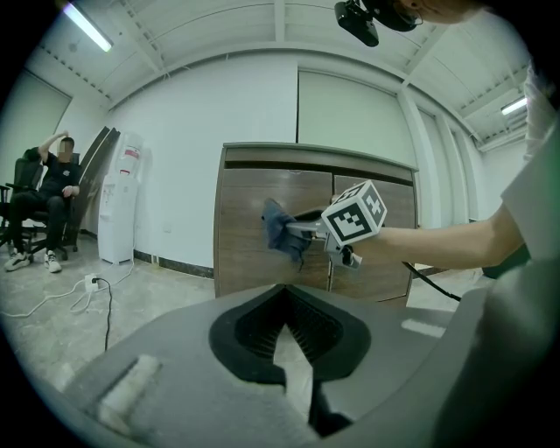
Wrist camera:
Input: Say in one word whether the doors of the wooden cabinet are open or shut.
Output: Shut
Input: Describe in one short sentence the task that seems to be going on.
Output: A person is using a hand-held gripper to wipe the front of a wooden cabinet with a blue cloth.
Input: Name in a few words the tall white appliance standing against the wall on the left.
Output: A water dispenser
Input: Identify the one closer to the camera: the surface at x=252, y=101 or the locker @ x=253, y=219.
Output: the locker @ x=253, y=219
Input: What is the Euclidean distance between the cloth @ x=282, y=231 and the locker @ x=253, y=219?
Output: 12.8 cm
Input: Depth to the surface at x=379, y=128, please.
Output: 108.9 cm
